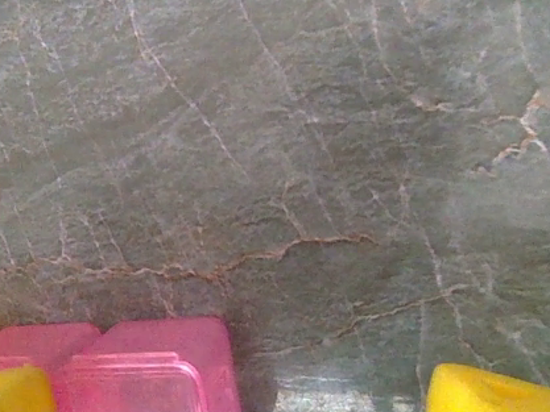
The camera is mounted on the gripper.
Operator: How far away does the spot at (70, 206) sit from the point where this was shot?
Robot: It's about 10.7 centimeters away.
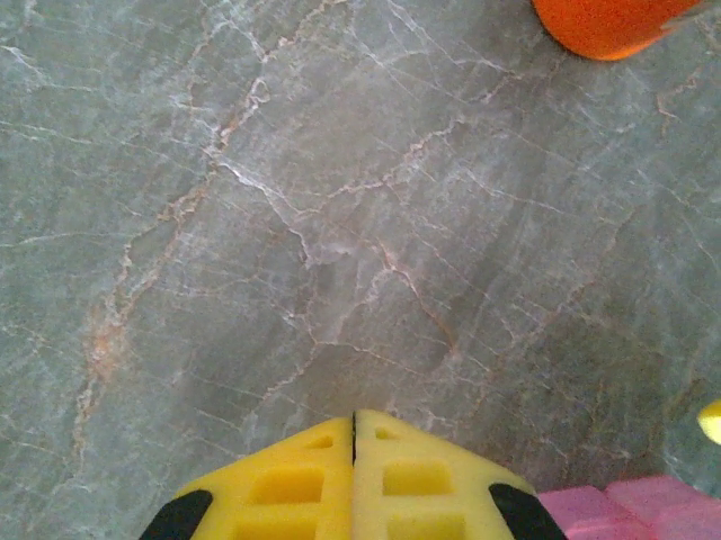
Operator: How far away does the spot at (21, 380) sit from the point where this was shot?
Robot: It's about 12.0 centimeters away.
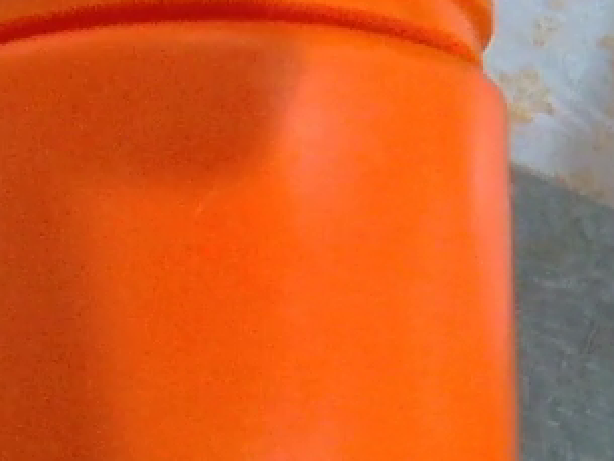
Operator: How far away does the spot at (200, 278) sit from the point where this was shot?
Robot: It's about 4.9 centimeters away.
